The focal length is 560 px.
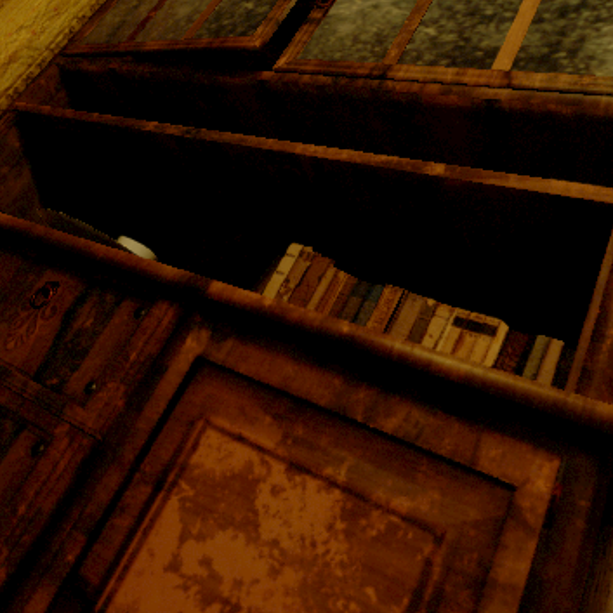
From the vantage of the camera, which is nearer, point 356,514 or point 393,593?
point 393,593

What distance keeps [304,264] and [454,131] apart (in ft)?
1.44

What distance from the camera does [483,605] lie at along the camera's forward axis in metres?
0.53

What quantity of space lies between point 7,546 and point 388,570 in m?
0.50

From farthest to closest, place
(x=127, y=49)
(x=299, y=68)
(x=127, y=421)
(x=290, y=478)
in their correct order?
(x=127, y=49) > (x=299, y=68) > (x=127, y=421) > (x=290, y=478)

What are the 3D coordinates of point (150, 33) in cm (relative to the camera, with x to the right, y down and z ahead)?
(-44, -79, 159)

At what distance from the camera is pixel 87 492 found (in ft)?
2.61

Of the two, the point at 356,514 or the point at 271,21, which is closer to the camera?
the point at 356,514

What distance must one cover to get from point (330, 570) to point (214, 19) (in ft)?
4.49

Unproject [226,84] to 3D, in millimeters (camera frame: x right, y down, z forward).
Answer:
(-199, -576, 1414)

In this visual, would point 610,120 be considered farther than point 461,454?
Yes

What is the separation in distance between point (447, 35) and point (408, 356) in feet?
2.76

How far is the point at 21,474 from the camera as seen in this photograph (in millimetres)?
846

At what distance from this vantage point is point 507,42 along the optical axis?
1.06 meters

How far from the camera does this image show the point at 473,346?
0.99 metres

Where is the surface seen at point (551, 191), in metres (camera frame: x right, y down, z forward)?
(0.41, -0.19, 0.87)

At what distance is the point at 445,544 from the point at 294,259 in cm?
78

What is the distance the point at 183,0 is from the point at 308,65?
1.95 ft

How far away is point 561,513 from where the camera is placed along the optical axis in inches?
21.6

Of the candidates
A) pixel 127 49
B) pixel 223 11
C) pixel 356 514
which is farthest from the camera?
pixel 127 49

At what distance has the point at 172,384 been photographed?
2.63ft

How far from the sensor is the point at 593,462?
555mm

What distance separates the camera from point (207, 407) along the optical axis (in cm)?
78
